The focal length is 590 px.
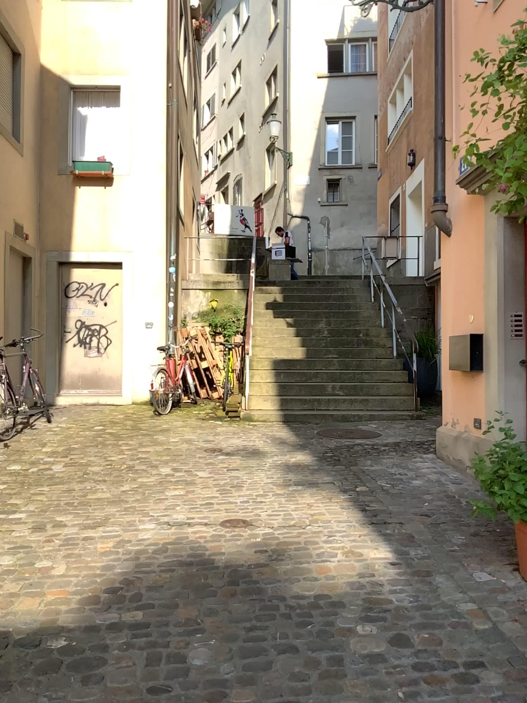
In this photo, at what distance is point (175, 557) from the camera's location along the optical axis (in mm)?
3104

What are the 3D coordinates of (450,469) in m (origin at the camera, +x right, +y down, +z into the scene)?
(1.48, 0.96, 4.66)

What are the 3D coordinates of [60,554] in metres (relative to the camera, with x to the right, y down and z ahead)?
(-1.10, 1.11, 3.15)

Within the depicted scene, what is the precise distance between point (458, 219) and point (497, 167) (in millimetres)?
1918

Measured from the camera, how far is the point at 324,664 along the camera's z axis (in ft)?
7.00

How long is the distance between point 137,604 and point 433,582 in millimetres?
1374

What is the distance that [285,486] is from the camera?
4.34 meters

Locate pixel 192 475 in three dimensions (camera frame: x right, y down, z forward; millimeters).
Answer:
(-577, 1000, 4660)

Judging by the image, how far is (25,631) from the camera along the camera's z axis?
2412mm

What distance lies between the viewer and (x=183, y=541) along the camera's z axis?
131 inches

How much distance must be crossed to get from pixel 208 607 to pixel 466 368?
2966 mm

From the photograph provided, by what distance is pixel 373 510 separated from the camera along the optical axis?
3.76 m

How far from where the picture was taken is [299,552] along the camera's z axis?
124 inches

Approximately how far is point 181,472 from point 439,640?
2.82m

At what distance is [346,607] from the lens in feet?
8.32

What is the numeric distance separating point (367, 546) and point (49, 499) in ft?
7.37

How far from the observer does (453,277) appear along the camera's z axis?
4863mm
